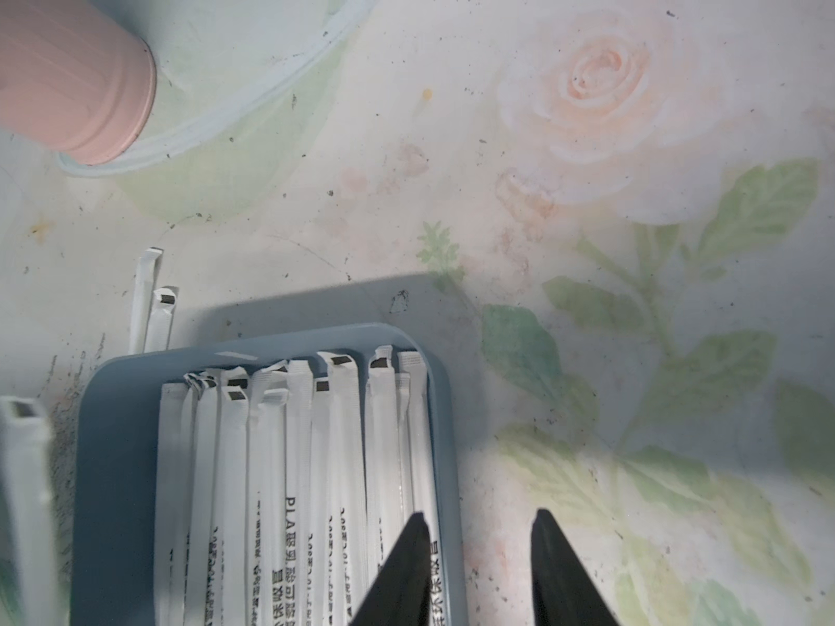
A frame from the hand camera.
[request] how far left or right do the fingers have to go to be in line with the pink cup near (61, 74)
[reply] Left 23.6 cm.
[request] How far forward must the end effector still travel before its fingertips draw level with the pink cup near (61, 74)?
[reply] 17.5 cm.
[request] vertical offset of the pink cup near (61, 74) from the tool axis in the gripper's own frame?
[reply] Up 11.7 cm.
